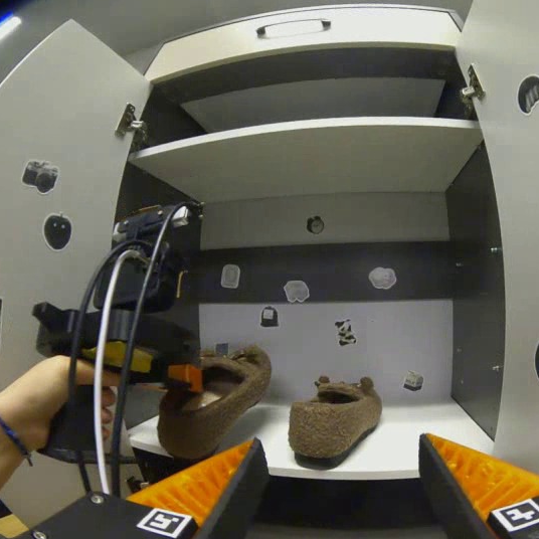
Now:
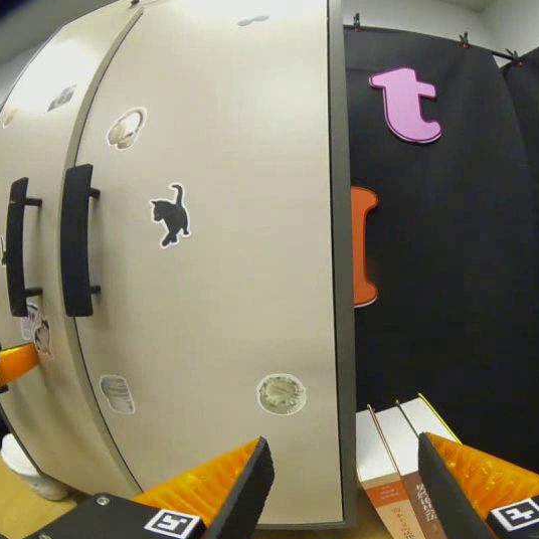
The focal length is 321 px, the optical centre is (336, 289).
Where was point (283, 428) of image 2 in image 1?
hidden
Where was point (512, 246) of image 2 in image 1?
out of view
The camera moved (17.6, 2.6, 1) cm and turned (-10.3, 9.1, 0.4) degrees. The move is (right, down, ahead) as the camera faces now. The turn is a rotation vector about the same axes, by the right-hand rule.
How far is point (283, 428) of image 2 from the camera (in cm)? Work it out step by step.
Match in image 1: hidden, so can't triangulate
Depth ~ 30.4 cm
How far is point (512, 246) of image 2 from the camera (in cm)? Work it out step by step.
Match in image 1: out of view, so can't triangulate
Depth ~ 78.5 cm
